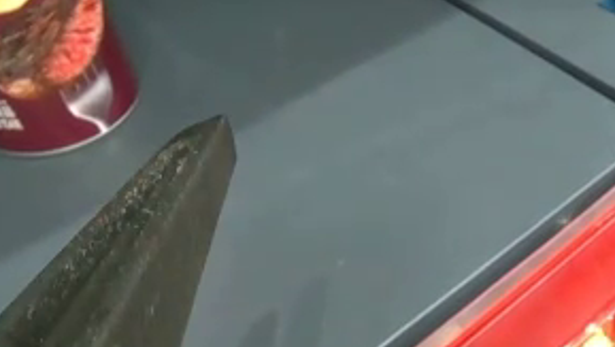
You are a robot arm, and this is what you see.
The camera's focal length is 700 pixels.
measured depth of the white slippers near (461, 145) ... no white slippers in view
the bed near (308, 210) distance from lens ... not found
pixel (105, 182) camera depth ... 0.274 meters
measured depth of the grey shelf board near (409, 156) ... 0.256 meters
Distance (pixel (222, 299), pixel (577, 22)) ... 0.193 meters
